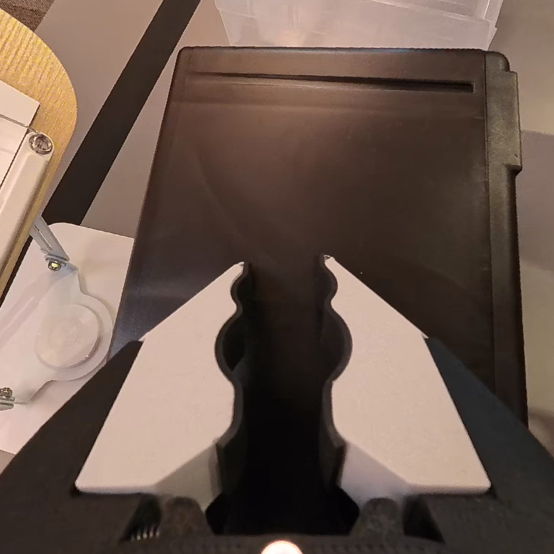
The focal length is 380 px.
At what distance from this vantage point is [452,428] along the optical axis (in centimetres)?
6.9

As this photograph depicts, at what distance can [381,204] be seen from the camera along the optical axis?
0.16 m

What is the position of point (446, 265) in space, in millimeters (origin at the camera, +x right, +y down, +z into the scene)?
(67, -4, 149)

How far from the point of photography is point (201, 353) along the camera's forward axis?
89 millimetres

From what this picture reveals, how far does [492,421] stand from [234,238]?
117 mm

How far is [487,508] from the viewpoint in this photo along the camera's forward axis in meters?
0.06

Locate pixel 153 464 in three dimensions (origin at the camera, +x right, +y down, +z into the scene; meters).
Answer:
(-0.021, 0.033, 0.064)

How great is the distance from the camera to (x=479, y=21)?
1.129 ft

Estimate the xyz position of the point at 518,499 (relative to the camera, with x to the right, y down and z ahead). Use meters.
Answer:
(0.039, 0.036, 0.057)

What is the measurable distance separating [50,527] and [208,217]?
0.13 m

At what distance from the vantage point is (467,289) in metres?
0.14

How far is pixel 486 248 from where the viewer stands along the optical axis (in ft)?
0.49

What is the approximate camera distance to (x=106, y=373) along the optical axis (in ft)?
0.28

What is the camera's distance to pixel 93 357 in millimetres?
361
